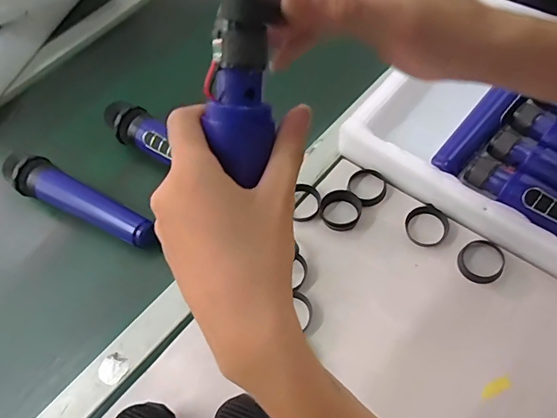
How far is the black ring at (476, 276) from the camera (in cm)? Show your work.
Endpoints: (456, 262), (505, 262)
Physical size ~ 4.9 cm
Apparent size = 505 - 456 = 49 px
Focal length ~ 440 px
Depth = focal length * physical size / apparent size = 440 * 4.9 / 49 = 44.0 cm
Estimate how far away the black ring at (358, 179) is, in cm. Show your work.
Endpoints: (355, 172), (381, 201)
Physical size ~ 4.3 cm
Apparent size = sqrt((381 - 355)**2 + (201 - 172)**2) = 39 px
Depth = focal length * physical size / apparent size = 440 * 4.3 / 39 = 48.5 cm
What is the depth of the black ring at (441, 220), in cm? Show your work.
Endpoints: (404, 225), (450, 225)
Physical size ~ 4.7 cm
Apparent size = 450 - 404 = 46 px
Depth = focal length * physical size / apparent size = 440 * 4.7 / 46 = 45.0 cm
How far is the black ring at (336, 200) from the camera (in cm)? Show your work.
Endpoints: (319, 209), (362, 209)
Physical size ~ 4.5 cm
Apparent size = 362 - 319 = 43 px
Depth = focal length * physical size / apparent size = 440 * 4.5 / 43 = 46.0 cm
